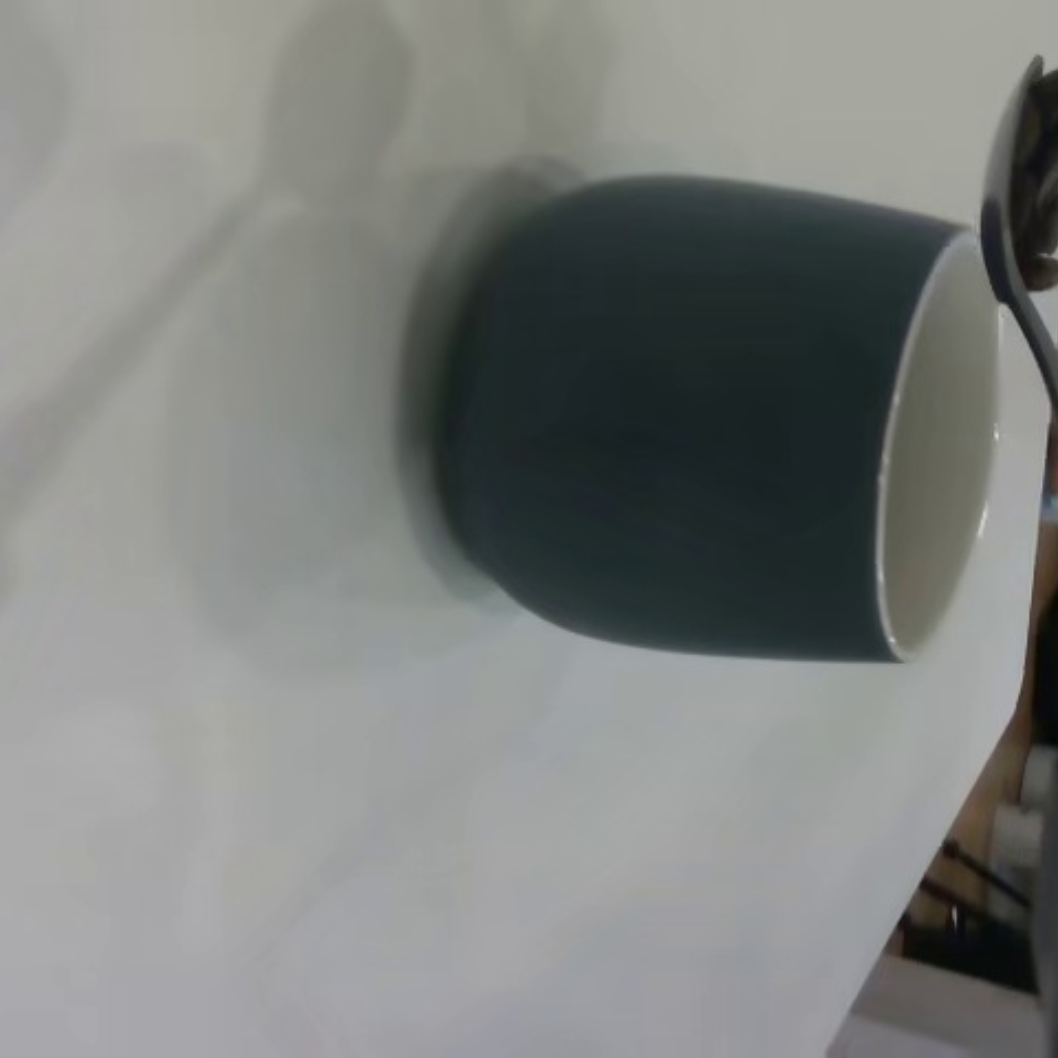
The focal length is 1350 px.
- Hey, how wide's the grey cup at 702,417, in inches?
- 4.6 in.
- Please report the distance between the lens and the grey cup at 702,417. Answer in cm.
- 23.8 cm.
